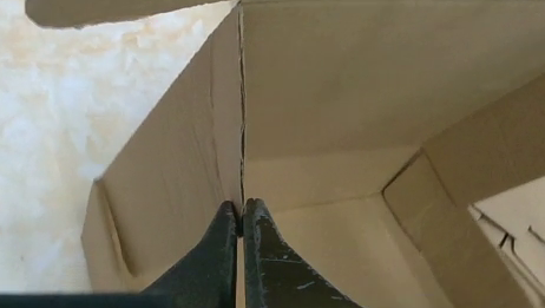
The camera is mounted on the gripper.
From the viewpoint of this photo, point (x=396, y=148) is thirty-seven centimetres away.
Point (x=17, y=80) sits thirty-four centimetres from the camera.
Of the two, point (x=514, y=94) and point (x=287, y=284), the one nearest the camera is point (x=287, y=284).
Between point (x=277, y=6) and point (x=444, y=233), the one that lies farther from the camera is point (x=444, y=233).
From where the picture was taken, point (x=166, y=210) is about twenty-one centimetres away.
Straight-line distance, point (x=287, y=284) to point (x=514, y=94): twenty-eight centimetres.
